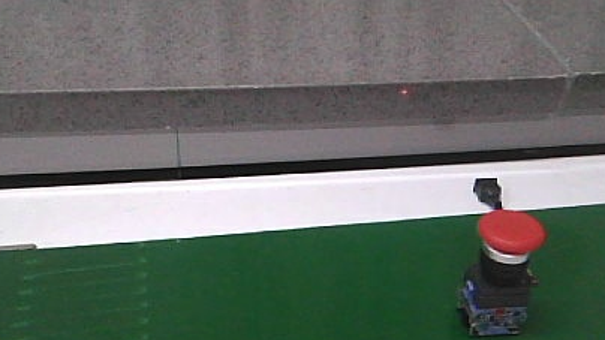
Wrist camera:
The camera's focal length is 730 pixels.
Please check if the glossy red domed button at 509,231's width goes beyond 60 millimeters.
a. No
b. Yes
Answer: a. No
how far apart the long green belt at 14,333 and the glossy red domed button at 509,231
a. 571 millimeters
b. 302 millimeters
c. 1077 millimeters
Answer: b. 302 millimeters
